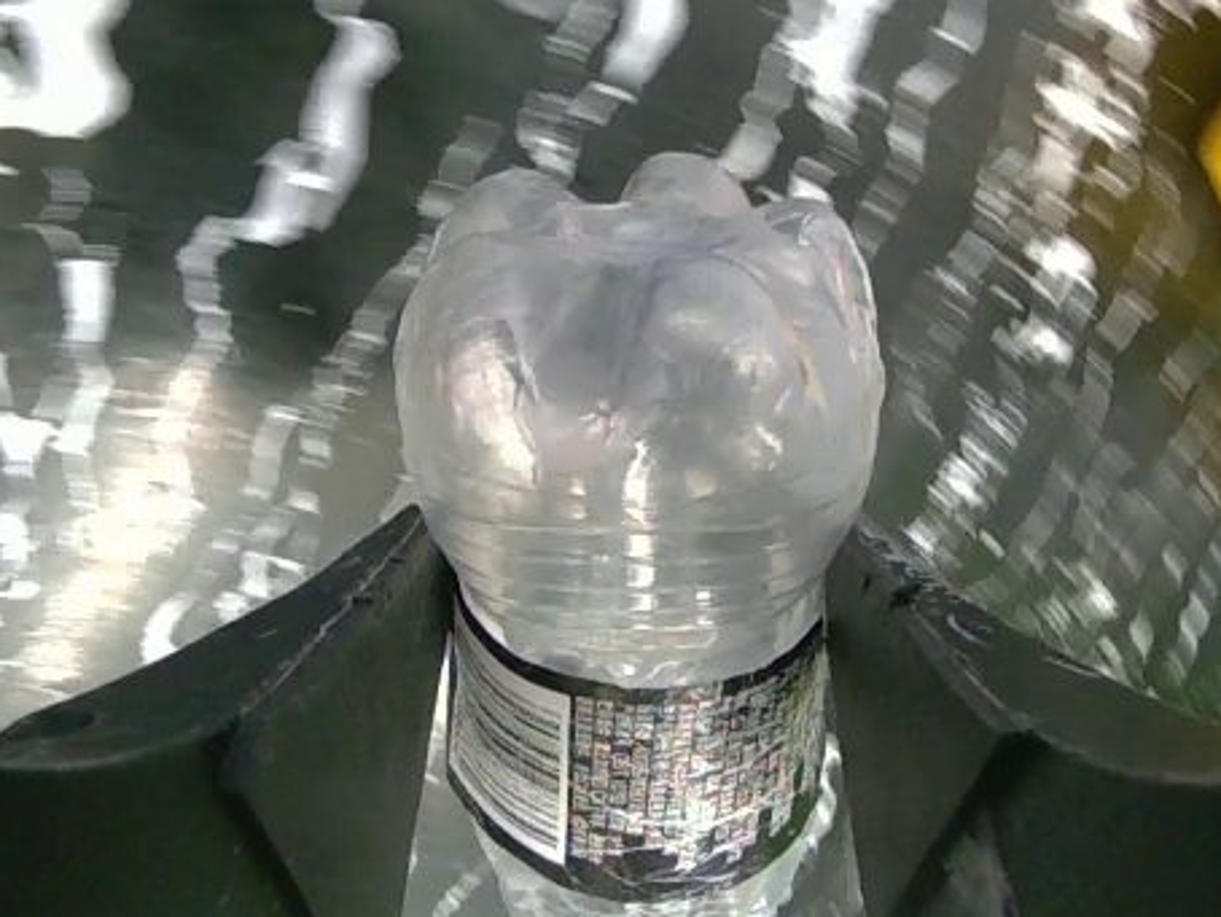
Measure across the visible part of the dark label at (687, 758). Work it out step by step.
Actual size ≈ 5.1 cm
Opposite edges: (450, 744), (818, 767)
Size in pixels = √((818 - 450)² + (767 - 744)²) = 369 px
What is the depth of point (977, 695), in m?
0.08
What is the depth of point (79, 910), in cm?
5.6
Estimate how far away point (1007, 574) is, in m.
0.39
